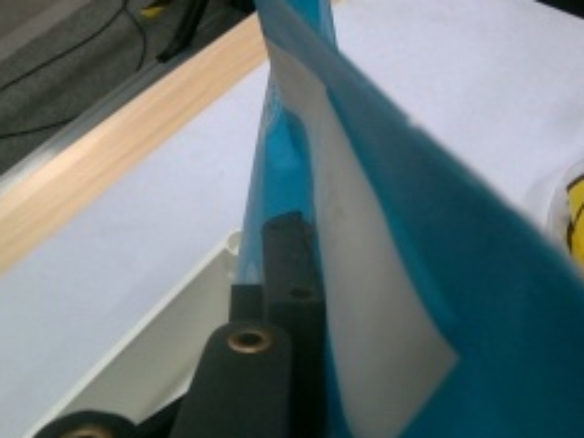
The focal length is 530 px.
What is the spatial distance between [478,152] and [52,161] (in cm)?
37.3

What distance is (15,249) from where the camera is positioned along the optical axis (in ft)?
1.293

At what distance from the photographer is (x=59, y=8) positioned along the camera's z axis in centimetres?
166.6

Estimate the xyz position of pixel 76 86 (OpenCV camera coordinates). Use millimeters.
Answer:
(-616, -379, 1469)

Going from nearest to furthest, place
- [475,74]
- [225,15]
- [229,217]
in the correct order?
1. [229,217]
2. [475,74]
3. [225,15]

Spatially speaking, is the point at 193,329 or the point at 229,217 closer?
the point at 193,329

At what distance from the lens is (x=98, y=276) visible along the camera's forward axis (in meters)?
0.375

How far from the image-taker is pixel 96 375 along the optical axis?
0.830 feet

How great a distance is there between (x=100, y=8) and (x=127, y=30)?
15.2 centimetres

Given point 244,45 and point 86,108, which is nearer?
point 244,45

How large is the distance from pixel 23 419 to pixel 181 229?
0.546ft

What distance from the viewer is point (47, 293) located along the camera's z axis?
36.4 centimetres

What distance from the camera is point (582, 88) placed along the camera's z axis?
20.65 inches

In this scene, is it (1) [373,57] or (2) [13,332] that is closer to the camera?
(2) [13,332]

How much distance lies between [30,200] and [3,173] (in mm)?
977

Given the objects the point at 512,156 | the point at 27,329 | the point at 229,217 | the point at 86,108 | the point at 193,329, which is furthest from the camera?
the point at 86,108

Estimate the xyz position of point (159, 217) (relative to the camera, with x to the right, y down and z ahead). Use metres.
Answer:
(-0.104, -0.001, 0.407)

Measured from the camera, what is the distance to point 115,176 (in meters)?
0.442

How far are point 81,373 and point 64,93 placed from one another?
130.4cm

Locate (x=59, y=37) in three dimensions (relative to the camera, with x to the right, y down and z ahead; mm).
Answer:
(-719, -561, 1584)

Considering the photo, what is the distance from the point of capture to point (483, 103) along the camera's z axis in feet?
1.654

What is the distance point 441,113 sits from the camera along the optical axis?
492mm

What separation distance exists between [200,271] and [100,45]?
4.942 feet
